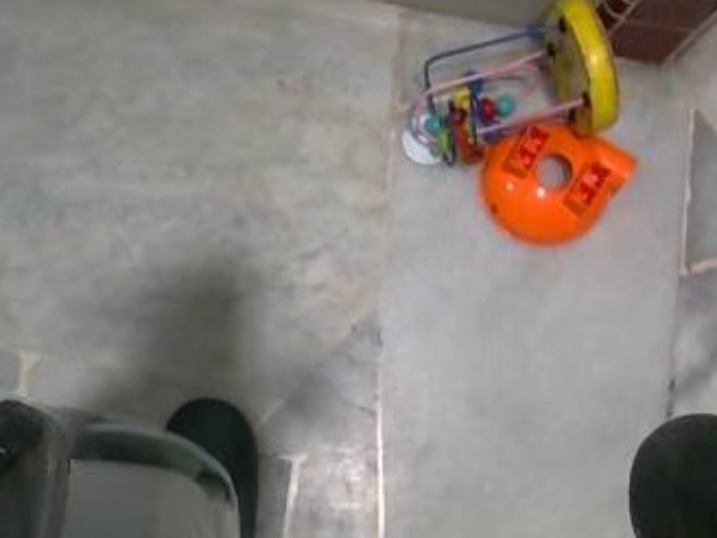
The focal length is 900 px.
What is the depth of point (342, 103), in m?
0.633
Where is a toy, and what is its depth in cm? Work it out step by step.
Pixel: (473, 110)
Edge pixels: (409, 107), (610, 58)
Apparent size = sqrt((610 - 409)**2 + (107 - 58)**2) = 207 px
Actual size ~ 14.1 cm
Depth = focal length * actual size / apparent size = 900 * 14.1 / 207 = 61.3 cm
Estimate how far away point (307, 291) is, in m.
0.635
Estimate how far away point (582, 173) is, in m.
0.608
